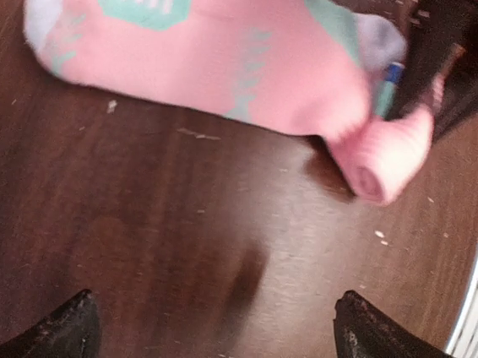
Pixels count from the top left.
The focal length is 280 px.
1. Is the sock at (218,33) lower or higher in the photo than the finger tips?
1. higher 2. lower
1
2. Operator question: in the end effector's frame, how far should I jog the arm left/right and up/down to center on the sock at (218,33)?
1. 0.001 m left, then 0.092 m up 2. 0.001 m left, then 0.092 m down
1
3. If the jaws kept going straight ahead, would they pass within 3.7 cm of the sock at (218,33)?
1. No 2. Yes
1
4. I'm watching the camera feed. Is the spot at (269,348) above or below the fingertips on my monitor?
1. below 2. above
1
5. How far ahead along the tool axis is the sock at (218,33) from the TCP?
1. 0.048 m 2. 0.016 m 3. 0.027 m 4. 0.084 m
4
